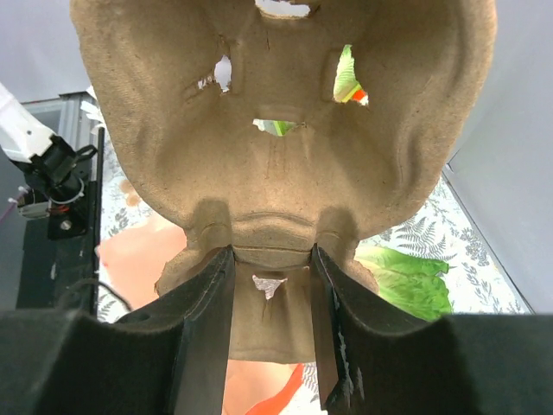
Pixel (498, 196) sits 62 cm from the camera.
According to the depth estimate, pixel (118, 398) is 4 cm from the camera.
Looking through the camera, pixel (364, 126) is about 13 cm away.
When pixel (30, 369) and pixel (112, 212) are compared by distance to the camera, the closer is pixel (30, 369).
